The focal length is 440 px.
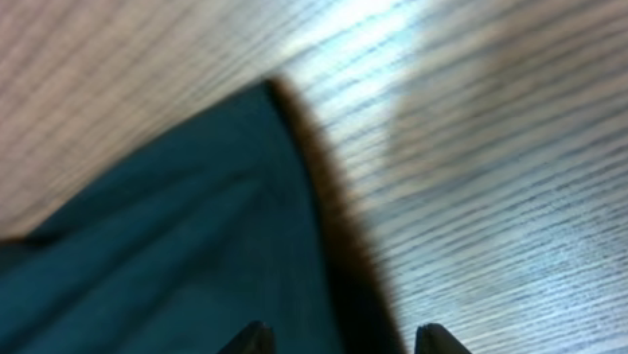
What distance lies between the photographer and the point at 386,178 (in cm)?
16.9

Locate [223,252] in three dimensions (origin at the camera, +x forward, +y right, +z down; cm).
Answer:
(19.8, -4.0, 3.4)

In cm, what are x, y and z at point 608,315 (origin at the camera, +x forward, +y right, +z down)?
(16.4, 11.8, 5.5)

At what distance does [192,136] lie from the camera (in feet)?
0.60

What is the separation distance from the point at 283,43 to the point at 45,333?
21.0 centimetres

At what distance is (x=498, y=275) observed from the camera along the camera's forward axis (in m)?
0.17

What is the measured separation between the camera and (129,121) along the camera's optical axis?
7.53 inches

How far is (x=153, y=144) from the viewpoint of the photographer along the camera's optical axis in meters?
0.19

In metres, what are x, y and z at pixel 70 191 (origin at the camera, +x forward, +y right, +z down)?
(0.216, -0.116, 0.007)

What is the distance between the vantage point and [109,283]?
22.2cm

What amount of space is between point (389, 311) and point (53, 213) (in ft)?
0.56

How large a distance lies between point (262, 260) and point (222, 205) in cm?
3.0

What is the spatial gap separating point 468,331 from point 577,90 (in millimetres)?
109

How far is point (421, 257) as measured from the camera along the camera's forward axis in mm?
177

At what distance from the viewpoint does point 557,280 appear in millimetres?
165

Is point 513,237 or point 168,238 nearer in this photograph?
point 513,237

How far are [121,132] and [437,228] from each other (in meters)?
0.14

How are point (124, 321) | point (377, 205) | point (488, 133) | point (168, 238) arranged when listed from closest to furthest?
point (488, 133) < point (377, 205) < point (168, 238) < point (124, 321)

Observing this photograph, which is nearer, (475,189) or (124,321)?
(475,189)

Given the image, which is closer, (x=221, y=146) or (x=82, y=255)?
(x=221, y=146)

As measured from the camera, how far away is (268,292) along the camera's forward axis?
19.8 centimetres

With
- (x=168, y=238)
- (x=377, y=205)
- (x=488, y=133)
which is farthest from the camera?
(x=168, y=238)
